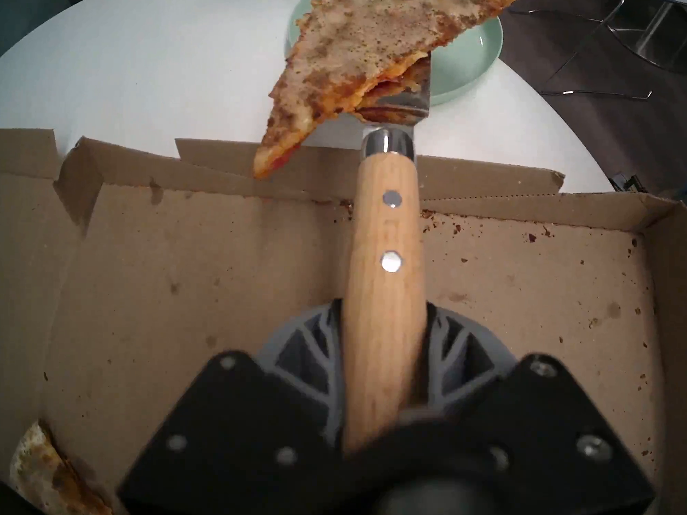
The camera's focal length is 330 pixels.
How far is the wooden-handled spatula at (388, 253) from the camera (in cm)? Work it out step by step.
Physical size: about 2.5 cm
Edges: (350, 253), (422, 254)
Size in pixels = sqrt((422 - 350)^2 + (254 - 253)^2) = 72 px
Depth = focal length * physical size / size in pixels = 330 * 2.5 / 72 = 11.5 cm
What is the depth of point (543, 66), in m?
1.34
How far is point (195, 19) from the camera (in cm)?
30.9
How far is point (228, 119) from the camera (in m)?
0.26
